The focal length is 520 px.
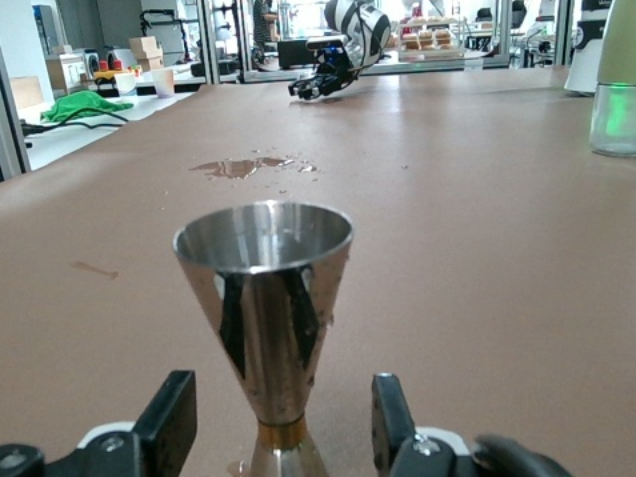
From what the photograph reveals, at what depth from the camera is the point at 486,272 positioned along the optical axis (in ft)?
1.19

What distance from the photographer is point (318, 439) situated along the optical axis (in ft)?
0.74

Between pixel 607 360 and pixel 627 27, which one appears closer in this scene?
pixel 607 360

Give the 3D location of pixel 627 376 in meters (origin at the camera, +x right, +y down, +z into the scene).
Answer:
(0.149, 0.066, 0.251)

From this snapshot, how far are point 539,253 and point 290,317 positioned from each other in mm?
311

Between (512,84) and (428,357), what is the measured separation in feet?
4.01

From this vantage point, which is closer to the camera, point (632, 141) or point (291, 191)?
point (291, 191)

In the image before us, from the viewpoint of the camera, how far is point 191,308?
0.34 m

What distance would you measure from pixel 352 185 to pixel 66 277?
30.7 cm

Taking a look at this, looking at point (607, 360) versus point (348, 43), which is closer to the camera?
point (607, 360)

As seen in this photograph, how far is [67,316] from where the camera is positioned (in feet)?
1.11

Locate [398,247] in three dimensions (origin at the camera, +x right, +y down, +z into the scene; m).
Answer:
(0.063, 0.007, 0.410)

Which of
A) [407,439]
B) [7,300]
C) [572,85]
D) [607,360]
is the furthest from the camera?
[572,85]

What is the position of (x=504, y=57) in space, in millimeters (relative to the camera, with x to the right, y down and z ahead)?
(825, -800, 2254)

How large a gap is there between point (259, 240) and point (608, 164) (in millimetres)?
564

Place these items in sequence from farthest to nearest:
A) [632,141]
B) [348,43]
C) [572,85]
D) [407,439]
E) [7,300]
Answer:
[348,43], [572,85], [632,141], [7,300], [407,439]

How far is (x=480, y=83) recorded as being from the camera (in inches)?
53.62

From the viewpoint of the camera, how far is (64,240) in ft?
1.52

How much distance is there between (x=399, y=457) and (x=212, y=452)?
0.437 ft

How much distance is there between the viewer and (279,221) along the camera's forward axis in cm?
15.5

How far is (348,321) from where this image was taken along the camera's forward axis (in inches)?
12.31

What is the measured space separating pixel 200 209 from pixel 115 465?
43.1 centimetres

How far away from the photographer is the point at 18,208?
551mm
